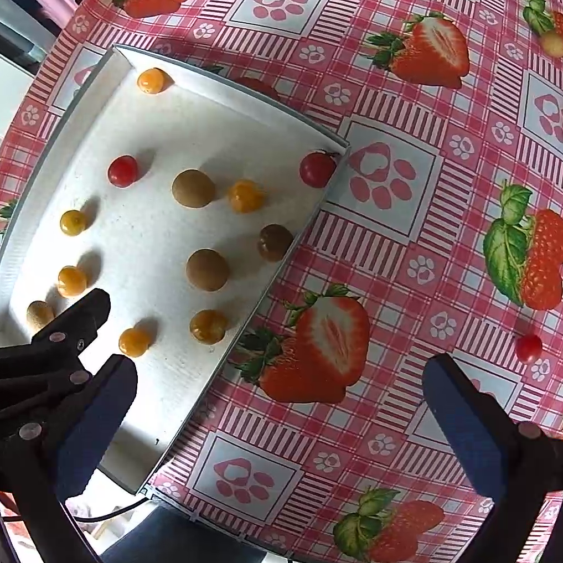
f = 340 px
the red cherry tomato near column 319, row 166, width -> 2.1 centimeters.
